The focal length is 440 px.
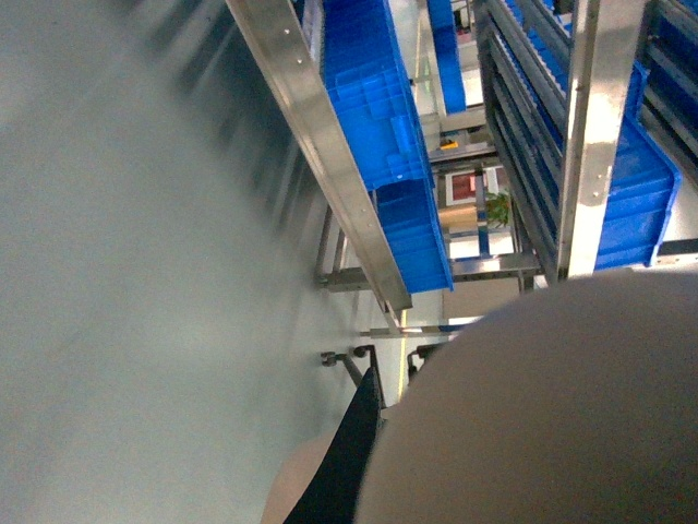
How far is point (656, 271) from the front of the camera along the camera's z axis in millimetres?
79

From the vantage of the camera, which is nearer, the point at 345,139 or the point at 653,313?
the point at 653,313

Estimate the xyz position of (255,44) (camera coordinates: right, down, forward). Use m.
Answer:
(-0.192, -0.416, 0.794)

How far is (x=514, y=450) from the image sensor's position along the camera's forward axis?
2.49 inches

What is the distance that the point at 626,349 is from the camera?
0.067m

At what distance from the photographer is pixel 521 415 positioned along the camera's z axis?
6.6 cm

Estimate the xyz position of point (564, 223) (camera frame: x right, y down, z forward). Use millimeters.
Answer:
(499, -121, 1076)

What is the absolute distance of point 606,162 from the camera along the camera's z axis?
922 millimetres

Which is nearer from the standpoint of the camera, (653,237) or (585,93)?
(585,93)

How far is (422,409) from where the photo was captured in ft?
0.254

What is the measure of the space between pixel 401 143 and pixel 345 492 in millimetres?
1018

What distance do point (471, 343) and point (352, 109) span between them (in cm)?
96.6

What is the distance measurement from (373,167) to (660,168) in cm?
66.1

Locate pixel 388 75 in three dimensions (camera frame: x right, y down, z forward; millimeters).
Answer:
(58, -410, 912)

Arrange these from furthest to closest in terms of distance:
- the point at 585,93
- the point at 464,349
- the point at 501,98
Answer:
the point at 501,98 → the point at 585,93 → the point at 464,349

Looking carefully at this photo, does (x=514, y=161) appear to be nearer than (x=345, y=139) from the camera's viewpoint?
No

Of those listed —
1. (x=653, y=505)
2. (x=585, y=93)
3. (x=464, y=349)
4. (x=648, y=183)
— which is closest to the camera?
(x=653, y=505)

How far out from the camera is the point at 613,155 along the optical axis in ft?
2.985

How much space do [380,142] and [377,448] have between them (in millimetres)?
1019

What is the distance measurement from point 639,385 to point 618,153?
120.9 cm

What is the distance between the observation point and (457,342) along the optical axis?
84 mm

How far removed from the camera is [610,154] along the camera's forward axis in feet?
2.977

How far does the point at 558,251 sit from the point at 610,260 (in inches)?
6.34
